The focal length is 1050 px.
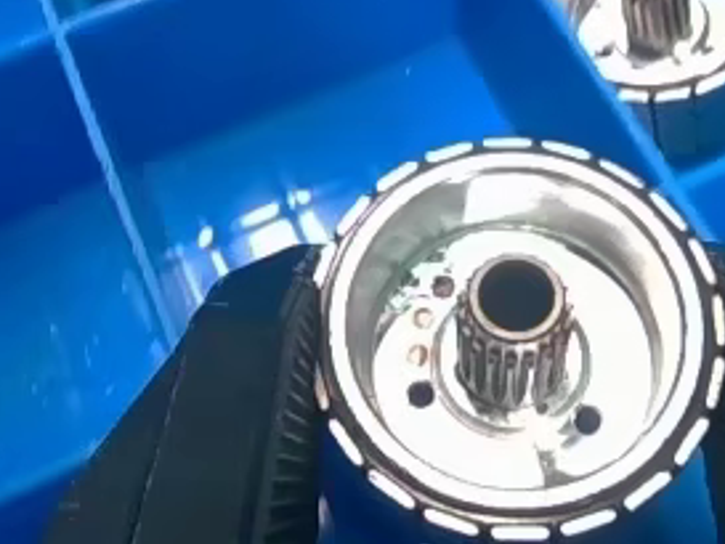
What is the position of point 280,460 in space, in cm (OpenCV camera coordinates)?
(-0.5, 1.2, 7.2)

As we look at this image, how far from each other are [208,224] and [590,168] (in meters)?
0.071

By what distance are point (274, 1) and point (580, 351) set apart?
6.9 centimetres

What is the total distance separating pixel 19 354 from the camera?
5.81 inches

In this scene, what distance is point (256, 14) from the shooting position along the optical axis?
0.139m

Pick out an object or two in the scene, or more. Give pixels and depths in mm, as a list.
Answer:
- roller (516, 340): 84 mm

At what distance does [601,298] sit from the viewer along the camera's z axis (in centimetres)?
9.6

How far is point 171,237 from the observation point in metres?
0.152

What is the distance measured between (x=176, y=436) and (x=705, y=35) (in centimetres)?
10.2

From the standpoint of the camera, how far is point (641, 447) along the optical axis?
3.33 inches

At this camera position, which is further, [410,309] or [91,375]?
[91,375]

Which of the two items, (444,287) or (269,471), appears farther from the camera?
(444,287)

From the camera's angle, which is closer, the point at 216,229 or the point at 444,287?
the point at 444,287

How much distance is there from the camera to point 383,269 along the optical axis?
97 mm

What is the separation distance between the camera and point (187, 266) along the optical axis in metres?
0.150

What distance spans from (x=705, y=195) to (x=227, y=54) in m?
0.066

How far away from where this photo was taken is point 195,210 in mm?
154

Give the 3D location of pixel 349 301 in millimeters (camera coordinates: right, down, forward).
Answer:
(-1, 2, 94)
